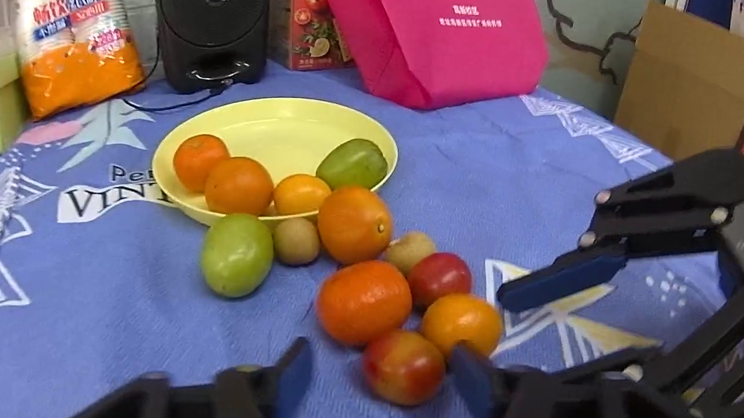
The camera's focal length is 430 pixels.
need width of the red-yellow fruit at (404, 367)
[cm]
3.0 centimetres.
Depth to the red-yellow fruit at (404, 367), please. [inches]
6.1 inches.
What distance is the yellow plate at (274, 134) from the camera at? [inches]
14.0 inches.
